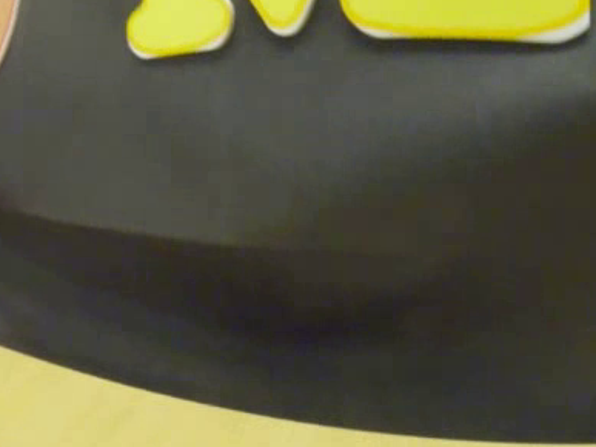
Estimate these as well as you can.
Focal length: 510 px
1. Is it the case that the surface at [422, 56] lies farther from the camera than the surface at [71, 167]?
no
2. Say how far the surface at [421, 47] is from the surface at [139, 350]. Report lengths in centimeters.
44.5 cm
3. For the surface at [498, 401] and the surface at [421, 47], whose distance to the camera is larger?
the surface at [498, 401]
4. depth of the surface at [353, 253]
Report lengths in centimeters.
35.1 cm
